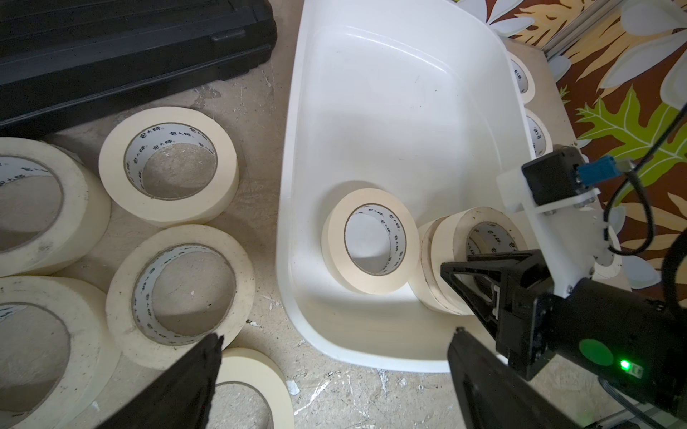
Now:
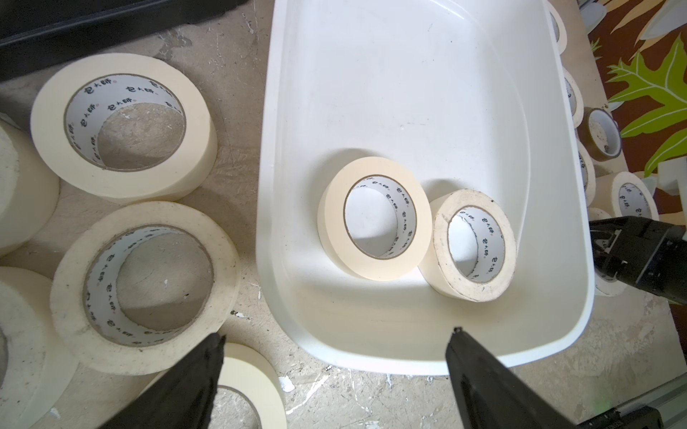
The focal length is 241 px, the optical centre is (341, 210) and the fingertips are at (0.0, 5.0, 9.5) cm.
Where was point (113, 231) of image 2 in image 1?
[157, 248]
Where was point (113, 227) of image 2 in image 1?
[157, 245]
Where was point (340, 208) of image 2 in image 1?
[341, 231]
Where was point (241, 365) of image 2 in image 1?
[258, 365]
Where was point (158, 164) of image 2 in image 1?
[195, 194]
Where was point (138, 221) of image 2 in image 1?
[177, 241]
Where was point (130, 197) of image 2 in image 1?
[171, 220]
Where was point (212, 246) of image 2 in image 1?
[235, 262]
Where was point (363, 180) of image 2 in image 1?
[361, 207]
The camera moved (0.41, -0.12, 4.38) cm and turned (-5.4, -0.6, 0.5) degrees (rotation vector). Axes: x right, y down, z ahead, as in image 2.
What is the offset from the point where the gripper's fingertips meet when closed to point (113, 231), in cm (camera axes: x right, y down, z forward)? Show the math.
Same point in image 1: (157, 248)
Lens distortion: small
With the camera's turn undone = (157, 248) rotated by (5.4, 0.6, -0.5) degrees = (163, 226)
Shift in x = 163 − 113 = 50 px
Pixels from centre = 163 − 341 = -178 px
Depth = (focal length × move right − pixels from centre × move ahead) / shift = (241 × 0.41 − (-178) × 4.38) / 50 = (98.81 − (-779.64)) / 50 = 878.45 / 50 = 17.6 cm
Right of the camera = (x − centre x) × depth / focal length = (113 − 341) × 17.6 / 241 = -16.7 cm
Down from the camera = (y − centre y) × depth / focal length = (231 − 210) × 17.6 / 241 = 1.5 cm
Offset = (right, down, depth) − fingertips = (-16.7, 1.5, 17.6) − (0.0, 5.0, 9.5) = (-16.7, -3.5, 8.1) cm
Is that point where the fingertips would close? no
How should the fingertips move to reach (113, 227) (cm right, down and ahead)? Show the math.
Same point in image 1: (157, 245)
Lens distortion: small
With the camera's turn undone = (157, 245) rotated by (5.4, 0.6, -0.5) degrees = (163, 223)
Shift in x = 163 − 113 = 50 px
Pixels from centre = 163 − 341 = -178 px
Depth = (focal length × move right − pixels from centre × move ahead) / shift = (241 × 0.41 − (-178) × 4.38) / 50 = (98.81 − (-779.64)) / 50 = 878.45 / 50 = 17.6 cm
Right of the camera = (x − centre x) × depth / focal length = (113 − 341) × 17.6 / 241 = -16.7 cm
Down from the camera = (y − centre y) × depth / focal length = (227 − 210) × 17.6 / 241 = 1.2 cm
Offset = (right, down, depth) − fingertips = (-16.7, 1.2, 17.6) − (0.0, 5.0, 9.5) = (-16.7, -3.8, 8.1) cm
Is that point where the fingertips would close? no
